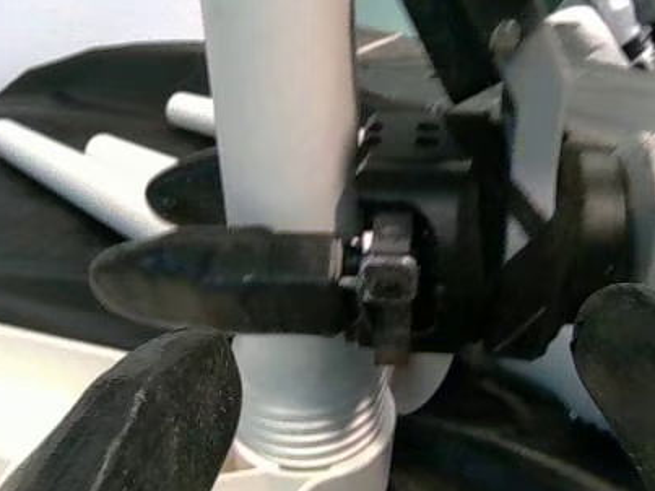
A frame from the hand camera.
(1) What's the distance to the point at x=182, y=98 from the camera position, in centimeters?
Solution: Estimated at 46.6 cm.
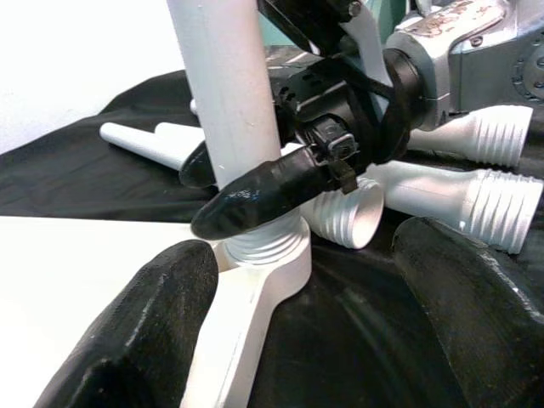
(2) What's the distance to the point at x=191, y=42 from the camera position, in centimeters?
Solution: Estimated at 14.8 cm.
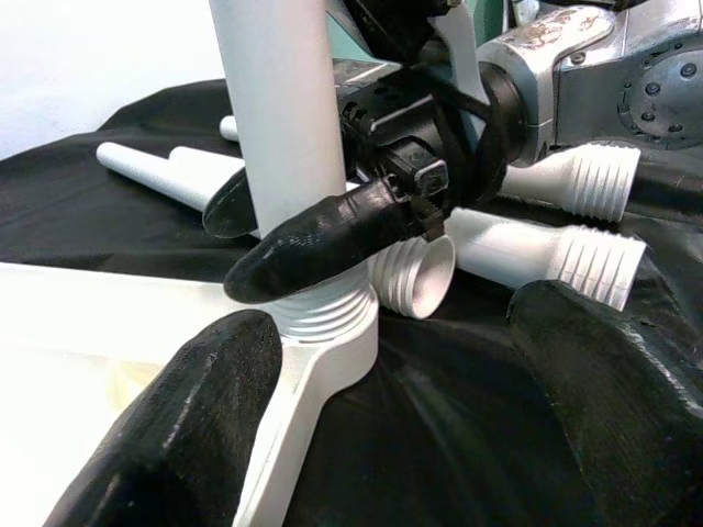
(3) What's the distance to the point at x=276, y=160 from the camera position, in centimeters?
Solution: Estimated at 15.6 cm.
